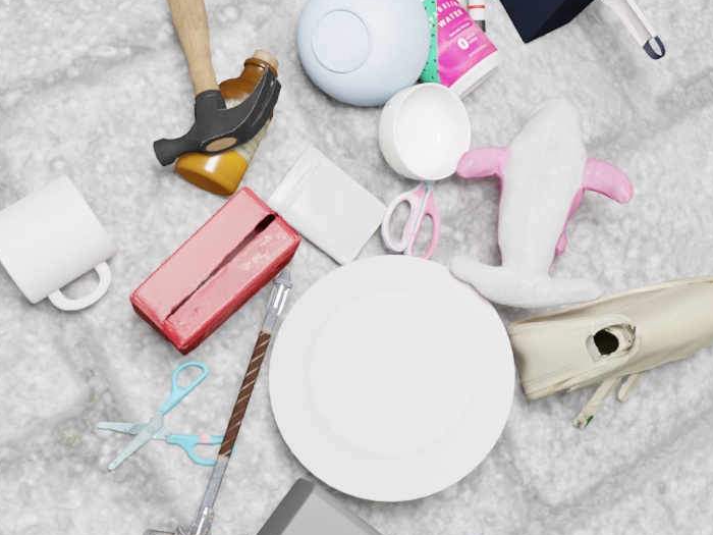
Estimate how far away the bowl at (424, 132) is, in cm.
100.8
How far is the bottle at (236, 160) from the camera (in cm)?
98.5
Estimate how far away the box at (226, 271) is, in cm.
91.2
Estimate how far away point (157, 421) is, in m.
0.919
